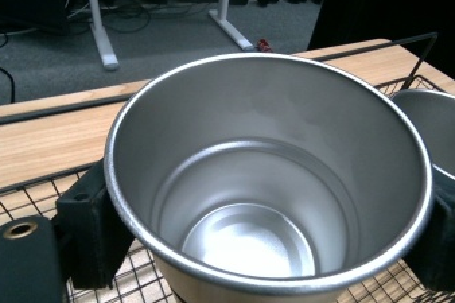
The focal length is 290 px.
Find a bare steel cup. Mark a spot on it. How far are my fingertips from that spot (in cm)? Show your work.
Where the fingertips would meet: pixel (249, 163), depth ≈ 11.4 cm
Bare steel cup: pixel (263, 185), depth ≈ 12.3 cm
Ahead = object depth − fingertip depth = 12.3 − 11.4 = 0.9 cm
Right of the fingertips ≈ 0.6 cm
Down from the fingertips ≈ 1.0 cm
Straight-line distance = √(ahead² + right² + down²) = √(0.9² + 0.6² + 1.0²) = 1.5 cm
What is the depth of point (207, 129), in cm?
10.6
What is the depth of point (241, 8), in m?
2.028
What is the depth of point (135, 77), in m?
1.377
